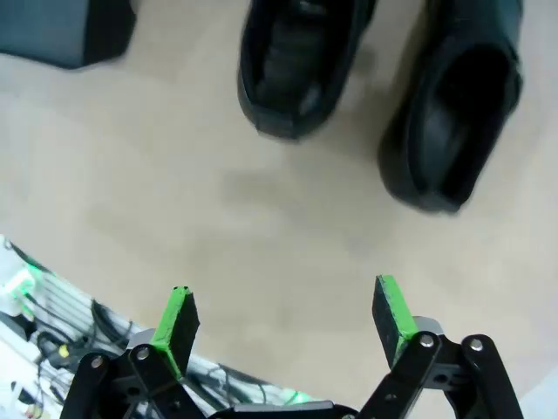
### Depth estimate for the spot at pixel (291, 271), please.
31.4 cm

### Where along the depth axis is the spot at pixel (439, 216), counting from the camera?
27.4 cm

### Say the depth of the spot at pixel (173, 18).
23.8 cm

